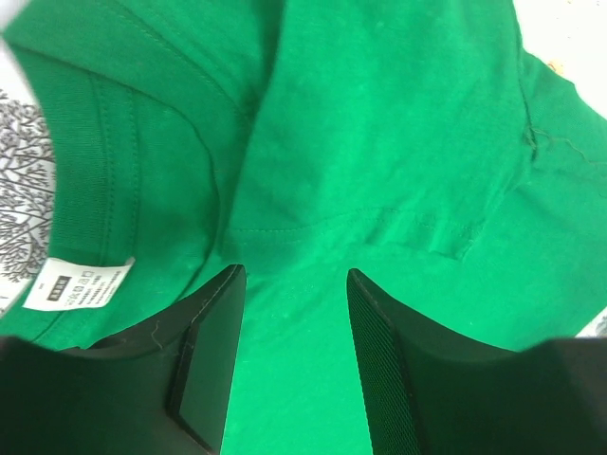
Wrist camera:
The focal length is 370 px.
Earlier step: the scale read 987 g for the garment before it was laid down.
- State whether the green cloth at 398,142 appears left or right of the gripper. Tell me briefly.
- Right for the green cloth at 398,142.
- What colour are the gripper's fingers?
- Black
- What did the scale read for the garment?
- The scale read 987 g.
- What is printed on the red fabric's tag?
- The fabric is green, not red.
- What distance separates the green cloth at 398,142 from the camera? Answer in inches. Answer in a sentence.
- It's about 6.5 inches away.
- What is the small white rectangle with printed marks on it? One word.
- Label
